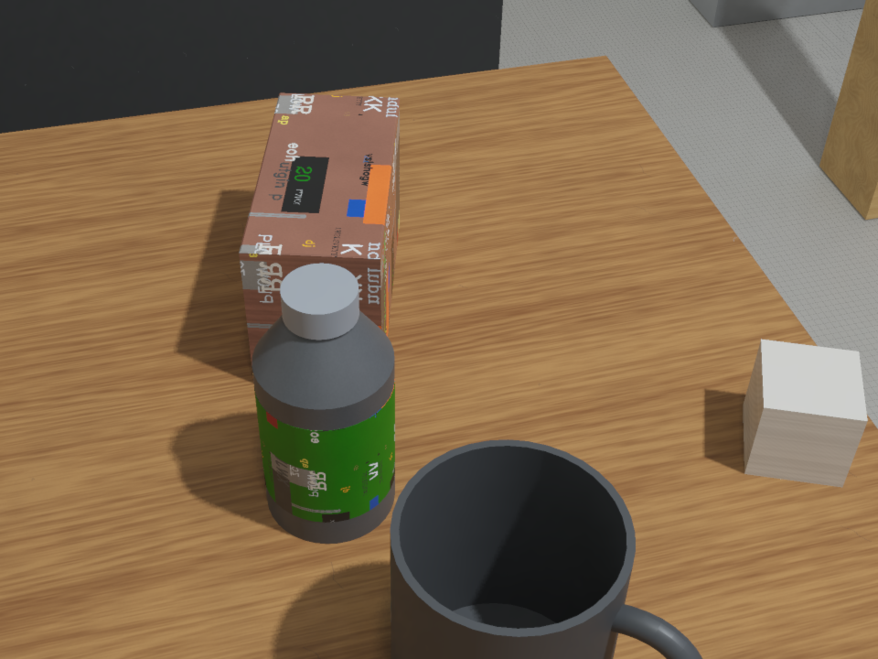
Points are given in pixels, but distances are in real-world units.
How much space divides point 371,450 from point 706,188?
148.6 centimetres

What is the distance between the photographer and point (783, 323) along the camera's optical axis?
2.113 feet

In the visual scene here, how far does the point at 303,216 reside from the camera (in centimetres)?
56.6

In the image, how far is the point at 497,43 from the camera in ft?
3.628

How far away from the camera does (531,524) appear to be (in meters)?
0.470

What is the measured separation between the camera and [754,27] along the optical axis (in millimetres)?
2270

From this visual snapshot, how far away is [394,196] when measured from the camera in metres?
0.636

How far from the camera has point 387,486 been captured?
20.92 inches

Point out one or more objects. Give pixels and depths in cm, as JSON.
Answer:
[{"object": "box", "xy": [325, 202], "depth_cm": 57.4}, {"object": "block", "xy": [803, 413], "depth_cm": 53.6}]

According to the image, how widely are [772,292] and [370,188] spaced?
0.756 ft

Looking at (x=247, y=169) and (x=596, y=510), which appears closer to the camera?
(x=596, y=510)

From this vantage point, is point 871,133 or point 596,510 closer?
point 596,510

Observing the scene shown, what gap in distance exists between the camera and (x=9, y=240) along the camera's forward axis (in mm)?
680

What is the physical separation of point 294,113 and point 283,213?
8.3 cm

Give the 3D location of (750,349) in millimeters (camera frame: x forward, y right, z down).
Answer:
(629, 159, 10)

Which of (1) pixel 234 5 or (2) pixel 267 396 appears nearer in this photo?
(2) pixel 267 396

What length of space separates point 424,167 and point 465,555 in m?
0.318

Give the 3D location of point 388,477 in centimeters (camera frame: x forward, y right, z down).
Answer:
(52.9, -2.2, 6.3)
